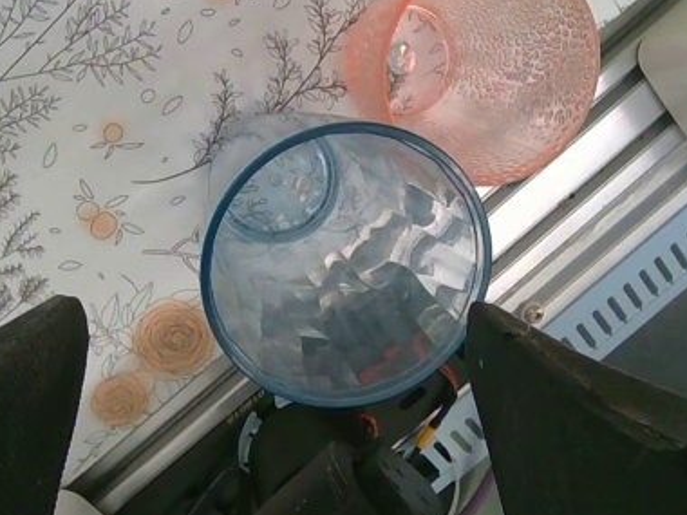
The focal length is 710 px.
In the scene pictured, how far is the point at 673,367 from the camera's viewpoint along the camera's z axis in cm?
41.7

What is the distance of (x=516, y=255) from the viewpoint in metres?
0.372

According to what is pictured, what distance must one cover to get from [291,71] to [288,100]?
0.013 m

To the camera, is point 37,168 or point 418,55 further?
point 418,55

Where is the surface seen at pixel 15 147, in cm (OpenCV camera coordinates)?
(-14.3, -4.8, 29.3)

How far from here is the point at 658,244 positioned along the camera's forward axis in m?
0.390

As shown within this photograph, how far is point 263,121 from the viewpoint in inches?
10.86

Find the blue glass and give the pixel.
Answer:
(344, 264)

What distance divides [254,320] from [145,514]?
0.682 feet

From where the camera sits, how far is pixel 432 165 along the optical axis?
198mm

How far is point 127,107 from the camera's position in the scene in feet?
0.985

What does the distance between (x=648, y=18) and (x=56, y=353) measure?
328mm

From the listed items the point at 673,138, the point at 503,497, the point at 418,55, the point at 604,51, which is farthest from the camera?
the point at 673,138

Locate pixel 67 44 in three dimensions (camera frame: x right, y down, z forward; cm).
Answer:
(-11.7, -9.1, 28.6)

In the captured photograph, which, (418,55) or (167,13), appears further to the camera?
(418,55)

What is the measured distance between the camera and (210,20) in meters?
0.299

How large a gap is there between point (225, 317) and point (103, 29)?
162mm

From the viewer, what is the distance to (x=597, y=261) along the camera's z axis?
384 mm
